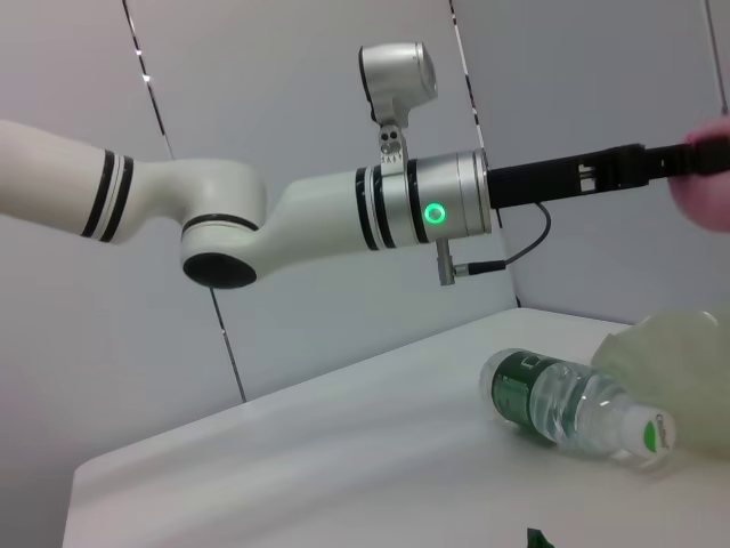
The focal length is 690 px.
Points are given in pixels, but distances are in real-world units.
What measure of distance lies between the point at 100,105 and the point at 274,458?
1.473 feet

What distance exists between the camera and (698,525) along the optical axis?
0.383 metres

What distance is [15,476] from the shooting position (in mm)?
787

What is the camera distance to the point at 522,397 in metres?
0.516

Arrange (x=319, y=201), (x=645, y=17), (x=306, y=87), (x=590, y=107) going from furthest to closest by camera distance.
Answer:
(x=306, y=87), (x=590, y=107), (x=645, y=17), (x=319, y=201)

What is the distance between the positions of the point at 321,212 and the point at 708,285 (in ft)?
1.280

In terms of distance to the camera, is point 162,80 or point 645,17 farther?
point 162,80

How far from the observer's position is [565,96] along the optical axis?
0.755 meters

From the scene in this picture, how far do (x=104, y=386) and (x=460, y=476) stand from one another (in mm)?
482

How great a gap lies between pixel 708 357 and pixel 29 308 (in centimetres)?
68.8

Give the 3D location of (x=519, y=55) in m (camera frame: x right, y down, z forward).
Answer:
(0.171, -0.257, 0.812)

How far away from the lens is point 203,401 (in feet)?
2.775

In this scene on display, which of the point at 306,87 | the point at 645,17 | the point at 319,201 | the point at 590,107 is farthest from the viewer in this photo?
the point at 306,87

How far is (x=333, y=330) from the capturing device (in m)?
0.892

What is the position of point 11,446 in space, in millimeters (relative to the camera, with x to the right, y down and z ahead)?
(-406, 193, 785)

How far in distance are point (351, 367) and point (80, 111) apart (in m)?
0.439

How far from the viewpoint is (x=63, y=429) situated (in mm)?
801

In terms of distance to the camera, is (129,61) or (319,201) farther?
(129,61)

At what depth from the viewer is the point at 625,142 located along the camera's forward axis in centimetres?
68.9

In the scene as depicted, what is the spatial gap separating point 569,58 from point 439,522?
0.504 metres

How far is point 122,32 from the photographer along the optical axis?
2.611 ft

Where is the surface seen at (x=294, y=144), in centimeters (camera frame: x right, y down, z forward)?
(-9.8, -16.4, 86.4)

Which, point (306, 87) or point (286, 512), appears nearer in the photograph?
point (286, 512)
